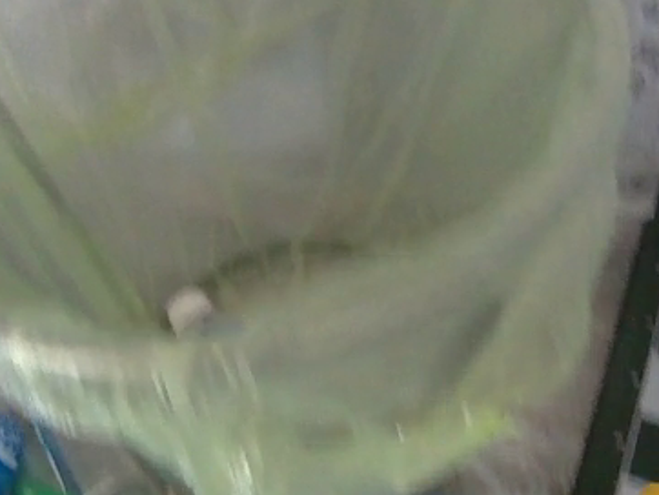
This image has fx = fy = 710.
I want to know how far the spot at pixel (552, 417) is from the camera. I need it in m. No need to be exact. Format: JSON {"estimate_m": 0.45}
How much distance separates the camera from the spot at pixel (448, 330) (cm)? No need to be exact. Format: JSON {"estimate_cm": 20}
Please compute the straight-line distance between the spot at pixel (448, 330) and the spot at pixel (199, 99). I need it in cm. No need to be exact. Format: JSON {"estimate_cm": 26}
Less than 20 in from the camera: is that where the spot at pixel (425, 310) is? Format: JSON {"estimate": true}
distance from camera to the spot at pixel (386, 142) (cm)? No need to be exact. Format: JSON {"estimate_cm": 41}
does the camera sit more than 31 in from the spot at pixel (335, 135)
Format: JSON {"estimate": false}
